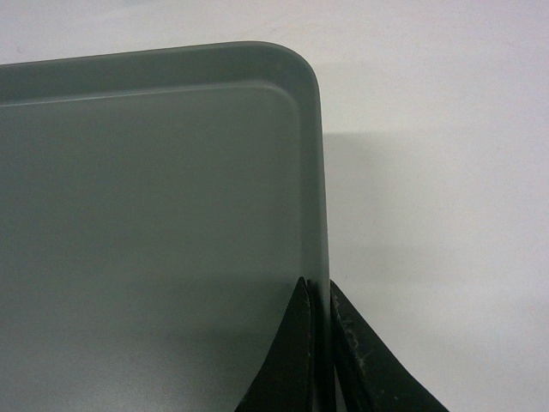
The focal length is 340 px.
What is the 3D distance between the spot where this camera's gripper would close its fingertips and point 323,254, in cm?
1.2

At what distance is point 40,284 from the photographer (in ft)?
0.384

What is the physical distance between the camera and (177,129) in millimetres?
147

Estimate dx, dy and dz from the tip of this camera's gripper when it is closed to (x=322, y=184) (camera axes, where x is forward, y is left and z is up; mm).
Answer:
(8, -4, 32)

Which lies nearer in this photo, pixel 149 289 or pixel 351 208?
pixel 149 289

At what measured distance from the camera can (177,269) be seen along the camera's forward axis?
0.377 feet

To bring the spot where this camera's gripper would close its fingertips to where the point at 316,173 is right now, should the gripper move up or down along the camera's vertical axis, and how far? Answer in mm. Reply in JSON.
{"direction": "up", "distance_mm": 35}

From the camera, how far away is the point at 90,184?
0.454ft

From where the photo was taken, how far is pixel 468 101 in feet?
0.759

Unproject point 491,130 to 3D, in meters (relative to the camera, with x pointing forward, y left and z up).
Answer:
(0.215, -0.133, 0.051)

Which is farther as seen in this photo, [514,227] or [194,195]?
[514,227]

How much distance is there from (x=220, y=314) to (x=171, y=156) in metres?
0.070

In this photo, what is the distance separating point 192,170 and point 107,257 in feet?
0.146

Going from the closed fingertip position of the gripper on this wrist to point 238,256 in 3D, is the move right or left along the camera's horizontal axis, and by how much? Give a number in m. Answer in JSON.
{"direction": "left", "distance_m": 0.023}

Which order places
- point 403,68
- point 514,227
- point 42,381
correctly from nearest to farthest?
1. point 42,381
2. point 514,227
3. point 403,68

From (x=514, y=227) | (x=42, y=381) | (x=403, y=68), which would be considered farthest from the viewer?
(x=403, y=68)

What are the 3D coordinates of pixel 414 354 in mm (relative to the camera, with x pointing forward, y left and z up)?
(149, -59, -62)

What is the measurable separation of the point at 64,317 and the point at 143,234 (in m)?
0.036

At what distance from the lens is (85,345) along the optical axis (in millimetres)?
105

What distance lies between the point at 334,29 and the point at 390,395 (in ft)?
1.003

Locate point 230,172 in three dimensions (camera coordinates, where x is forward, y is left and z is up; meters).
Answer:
(0.133, 0.020, 0.016)

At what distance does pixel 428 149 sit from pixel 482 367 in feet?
0.413

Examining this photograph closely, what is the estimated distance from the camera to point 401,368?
2.67 inches

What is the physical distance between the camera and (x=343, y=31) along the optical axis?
29.5cm

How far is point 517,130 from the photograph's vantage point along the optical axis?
212mm

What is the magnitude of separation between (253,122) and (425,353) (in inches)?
4.90

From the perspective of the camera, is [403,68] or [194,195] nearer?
[194,195]
